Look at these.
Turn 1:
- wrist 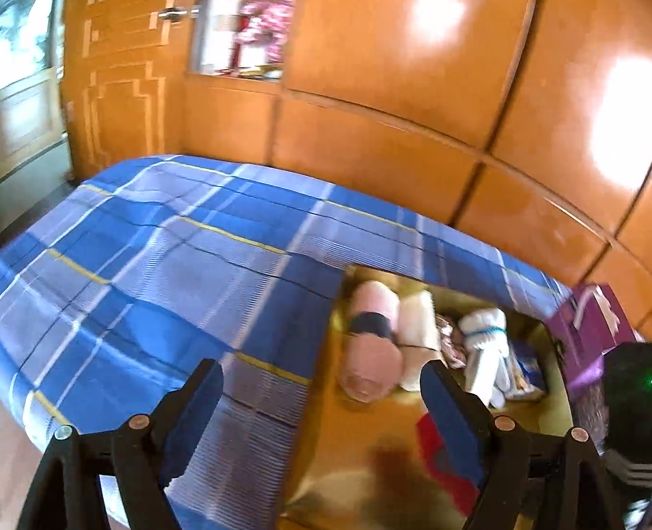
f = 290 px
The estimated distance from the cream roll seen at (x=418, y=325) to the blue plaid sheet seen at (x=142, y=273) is 0.316 meters.
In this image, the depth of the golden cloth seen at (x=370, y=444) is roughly 0.214 meters.
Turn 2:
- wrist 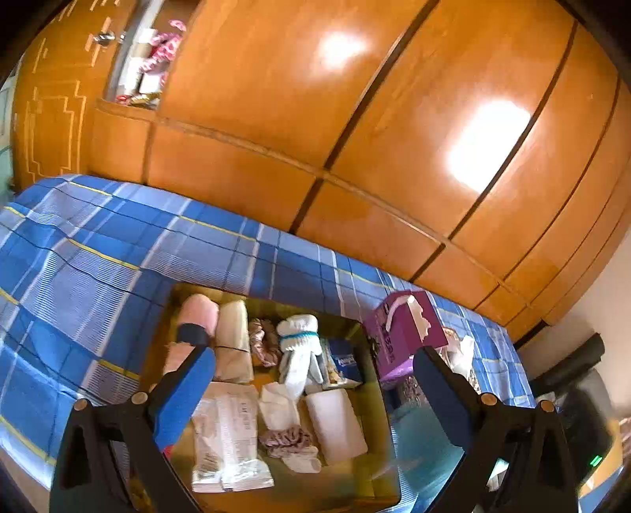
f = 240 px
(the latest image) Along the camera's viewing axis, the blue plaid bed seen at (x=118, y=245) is 0.308 meters out.
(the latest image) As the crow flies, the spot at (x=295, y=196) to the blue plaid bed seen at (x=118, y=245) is 0.370 meters.
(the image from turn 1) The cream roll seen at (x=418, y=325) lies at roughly 0.291 meters from the camera.
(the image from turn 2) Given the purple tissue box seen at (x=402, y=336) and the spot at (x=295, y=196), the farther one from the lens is the spot at (x=295, y=196).
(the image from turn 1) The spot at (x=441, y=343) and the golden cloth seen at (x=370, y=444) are 0.128 meters apart.
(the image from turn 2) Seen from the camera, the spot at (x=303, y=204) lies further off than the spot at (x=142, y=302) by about 0.246 meters.
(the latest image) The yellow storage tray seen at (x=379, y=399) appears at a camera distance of 0.284 meters.
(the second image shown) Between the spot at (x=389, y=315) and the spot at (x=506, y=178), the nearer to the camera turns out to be the spot at (x=389, y=315).
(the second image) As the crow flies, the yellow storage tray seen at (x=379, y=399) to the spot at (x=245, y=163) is 0.482 meters.
